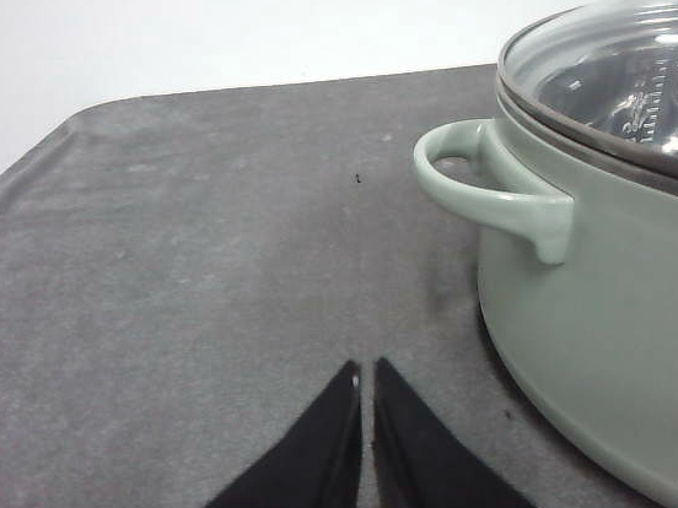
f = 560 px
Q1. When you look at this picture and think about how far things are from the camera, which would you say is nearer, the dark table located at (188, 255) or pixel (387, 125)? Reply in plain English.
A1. I'd say the dark table located at (188, 255).

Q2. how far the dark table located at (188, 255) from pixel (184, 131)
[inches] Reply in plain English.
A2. Somewhere around 10.3 inches.

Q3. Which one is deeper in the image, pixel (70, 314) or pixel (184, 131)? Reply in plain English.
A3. Pixel (184, 131), by depth.

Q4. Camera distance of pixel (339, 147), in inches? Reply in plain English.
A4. I'd estimate 21.1 inches.

